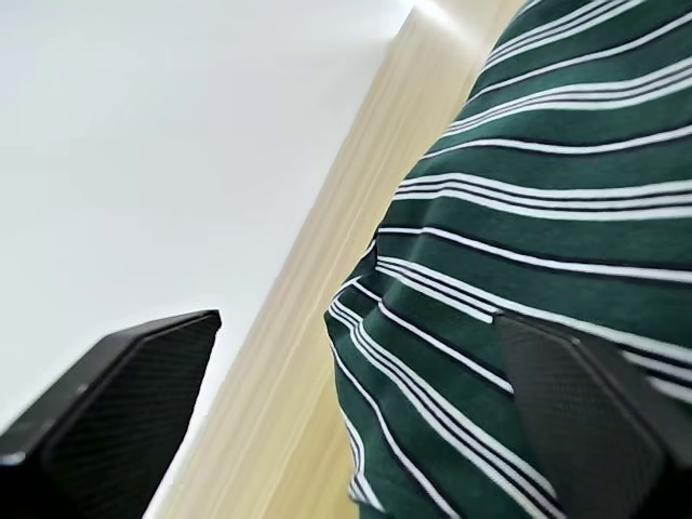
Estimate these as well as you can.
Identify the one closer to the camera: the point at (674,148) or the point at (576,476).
point at (576,476)

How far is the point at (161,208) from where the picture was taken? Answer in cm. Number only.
51.0

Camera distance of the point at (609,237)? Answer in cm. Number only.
10.5

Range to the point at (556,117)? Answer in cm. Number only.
14.1

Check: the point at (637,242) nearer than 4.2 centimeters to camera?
no

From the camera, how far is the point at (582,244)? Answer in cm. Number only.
11.2

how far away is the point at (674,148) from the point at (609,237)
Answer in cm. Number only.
3.2

